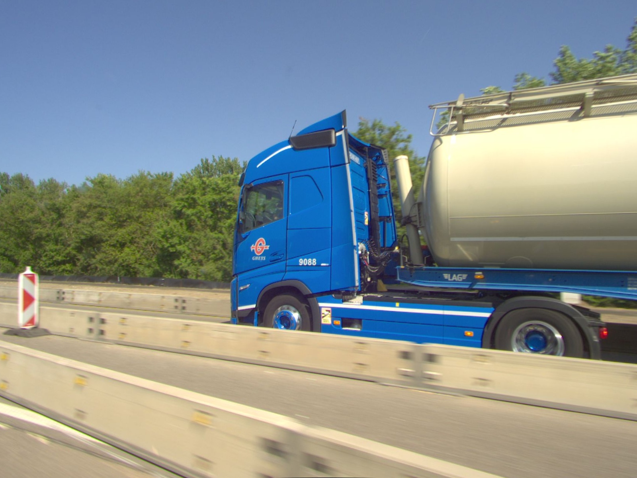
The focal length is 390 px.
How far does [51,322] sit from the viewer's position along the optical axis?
7.93m

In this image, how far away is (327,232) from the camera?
6381 mm

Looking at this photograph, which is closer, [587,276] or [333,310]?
[587,276]

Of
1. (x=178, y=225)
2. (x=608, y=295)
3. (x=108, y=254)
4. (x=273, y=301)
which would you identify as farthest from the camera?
(x=108, y=254)

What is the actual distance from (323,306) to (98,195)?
34254 millimetres

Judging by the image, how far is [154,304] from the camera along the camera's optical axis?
12537 mm

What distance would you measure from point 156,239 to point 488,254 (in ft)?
90.7

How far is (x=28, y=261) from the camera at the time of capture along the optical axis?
34294 millimetres

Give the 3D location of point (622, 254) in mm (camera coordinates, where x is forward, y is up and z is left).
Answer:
(4943, -193, -3898)

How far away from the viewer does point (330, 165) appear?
649 cm

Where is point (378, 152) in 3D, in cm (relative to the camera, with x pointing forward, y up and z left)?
(751, 160, -114)

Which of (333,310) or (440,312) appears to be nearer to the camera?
(440,312)

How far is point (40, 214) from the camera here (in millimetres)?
32375

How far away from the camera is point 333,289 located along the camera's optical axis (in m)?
6.26

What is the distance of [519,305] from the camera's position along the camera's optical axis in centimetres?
576

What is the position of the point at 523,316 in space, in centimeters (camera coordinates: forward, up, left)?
(508, -98, -270)

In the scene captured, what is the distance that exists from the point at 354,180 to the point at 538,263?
293 cm

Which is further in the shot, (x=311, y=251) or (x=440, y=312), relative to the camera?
(x=311, y=251)

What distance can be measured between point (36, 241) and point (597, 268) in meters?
40.7

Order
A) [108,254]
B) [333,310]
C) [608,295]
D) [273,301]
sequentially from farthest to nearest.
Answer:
[108,254] > [273,301] > [333,310] > [608,295]

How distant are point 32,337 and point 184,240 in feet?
67.8

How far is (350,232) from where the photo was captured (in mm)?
6217

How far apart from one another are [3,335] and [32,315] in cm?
59
